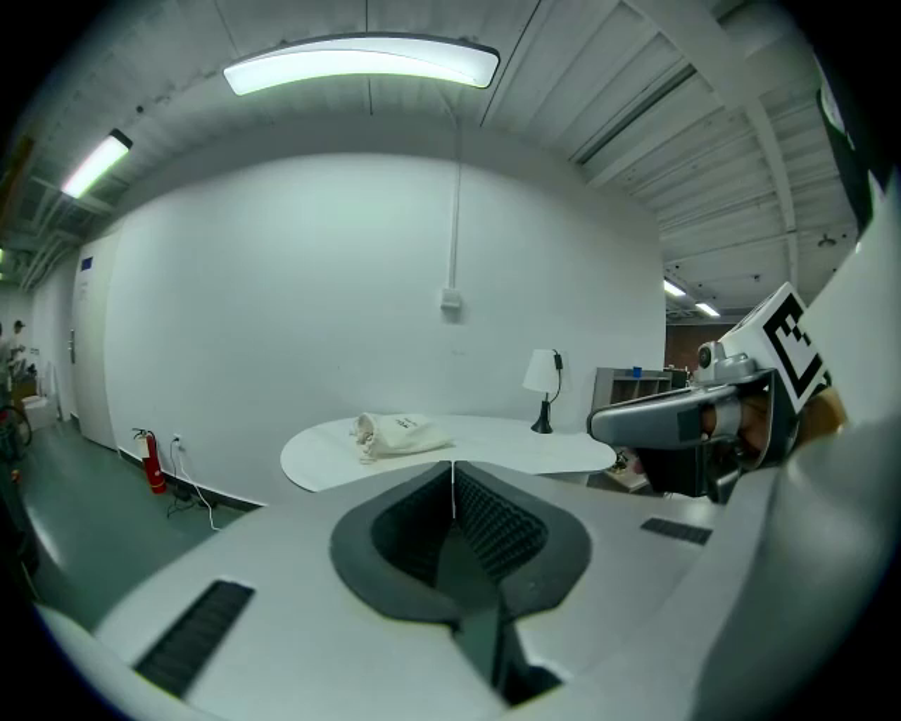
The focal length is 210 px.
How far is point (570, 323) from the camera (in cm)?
118.6
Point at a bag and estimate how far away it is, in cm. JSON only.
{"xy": [396, 431], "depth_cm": 66.0}
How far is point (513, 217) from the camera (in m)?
1.072
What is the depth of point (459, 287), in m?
1.037
